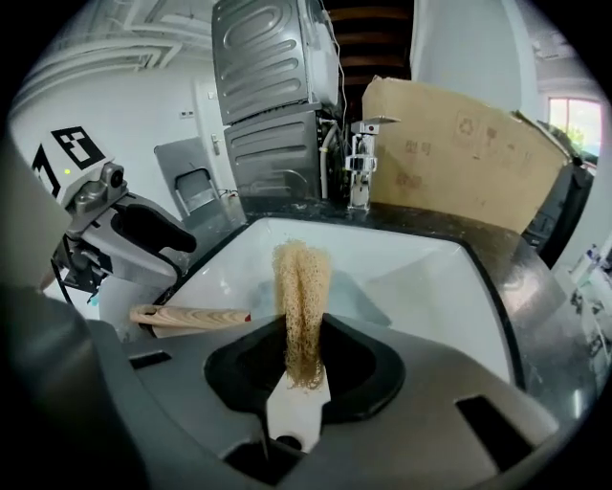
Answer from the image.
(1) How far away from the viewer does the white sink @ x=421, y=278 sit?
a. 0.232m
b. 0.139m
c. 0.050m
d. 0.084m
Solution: a
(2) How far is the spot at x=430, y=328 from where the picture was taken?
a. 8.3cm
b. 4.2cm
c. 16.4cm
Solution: c
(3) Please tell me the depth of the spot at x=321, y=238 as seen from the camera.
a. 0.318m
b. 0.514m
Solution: a
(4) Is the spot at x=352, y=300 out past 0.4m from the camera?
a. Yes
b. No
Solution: b
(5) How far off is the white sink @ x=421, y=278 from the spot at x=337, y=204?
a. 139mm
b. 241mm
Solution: b
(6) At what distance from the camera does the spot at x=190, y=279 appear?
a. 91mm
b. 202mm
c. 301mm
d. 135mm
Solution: b
